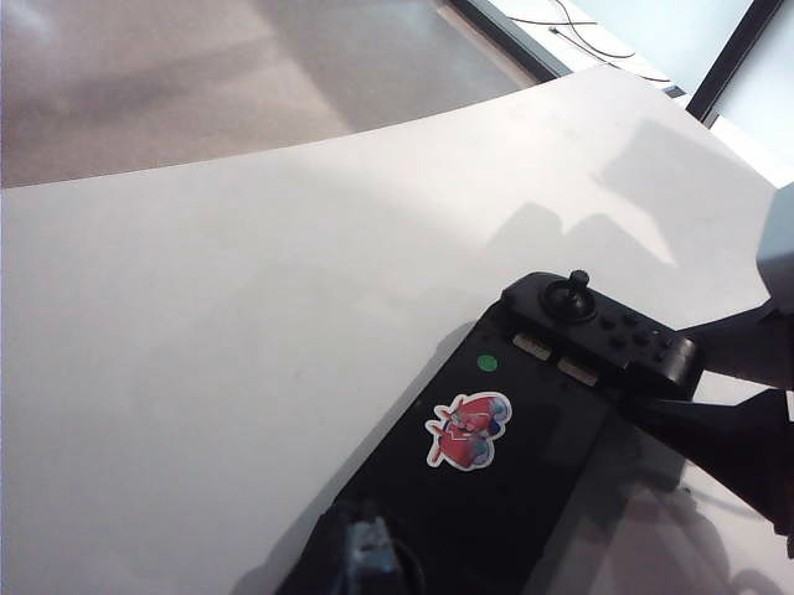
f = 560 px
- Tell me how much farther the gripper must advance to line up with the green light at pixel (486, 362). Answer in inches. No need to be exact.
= 7
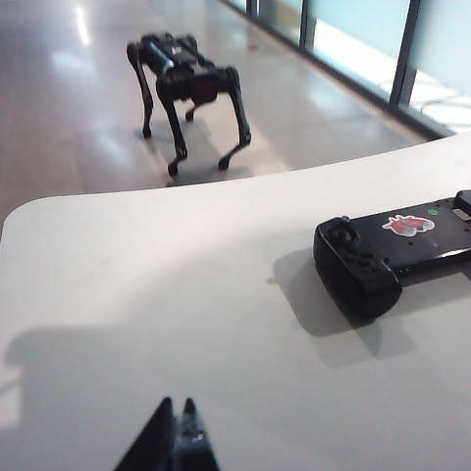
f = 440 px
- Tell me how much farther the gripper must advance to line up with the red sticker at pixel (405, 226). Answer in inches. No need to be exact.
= 13
